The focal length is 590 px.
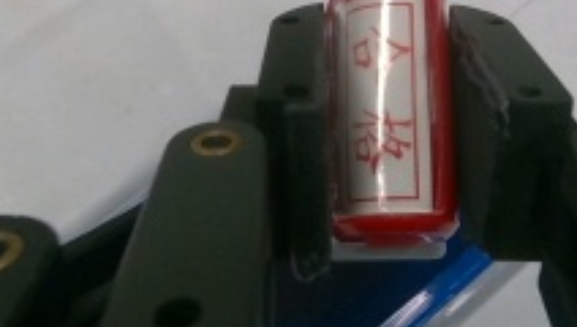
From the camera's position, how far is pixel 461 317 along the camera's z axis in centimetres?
18.1

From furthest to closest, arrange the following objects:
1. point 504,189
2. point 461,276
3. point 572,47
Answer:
point 572,47 > point 461,276 > point 504,189

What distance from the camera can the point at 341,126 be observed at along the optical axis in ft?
0.339

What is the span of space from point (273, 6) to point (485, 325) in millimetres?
139

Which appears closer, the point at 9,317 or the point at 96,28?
the point at 9,317

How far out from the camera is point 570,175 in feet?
0.244

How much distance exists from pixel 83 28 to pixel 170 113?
0.181 feet

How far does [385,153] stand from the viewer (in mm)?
100

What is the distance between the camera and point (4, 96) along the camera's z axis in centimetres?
23.2

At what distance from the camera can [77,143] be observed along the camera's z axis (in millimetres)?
221

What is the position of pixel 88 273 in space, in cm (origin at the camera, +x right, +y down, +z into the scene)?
(-2.4, 1.3, 7.7)

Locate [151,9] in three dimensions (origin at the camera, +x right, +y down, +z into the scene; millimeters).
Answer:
(-54, -62, 238)

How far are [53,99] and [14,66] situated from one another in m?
0.023

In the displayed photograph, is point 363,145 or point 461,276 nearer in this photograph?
point 363,145

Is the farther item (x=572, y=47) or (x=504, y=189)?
(x=572, y=47)

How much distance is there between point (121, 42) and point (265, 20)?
0.057 m

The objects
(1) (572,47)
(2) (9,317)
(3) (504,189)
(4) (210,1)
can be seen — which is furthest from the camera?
(4) (210,1)

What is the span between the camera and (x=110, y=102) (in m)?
0.225

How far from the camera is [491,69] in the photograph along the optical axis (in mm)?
87

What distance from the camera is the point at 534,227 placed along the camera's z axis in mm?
87

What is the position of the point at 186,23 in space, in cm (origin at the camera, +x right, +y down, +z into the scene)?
(-4.0, -5.5, 23.3)

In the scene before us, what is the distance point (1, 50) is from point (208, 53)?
0.273 feet
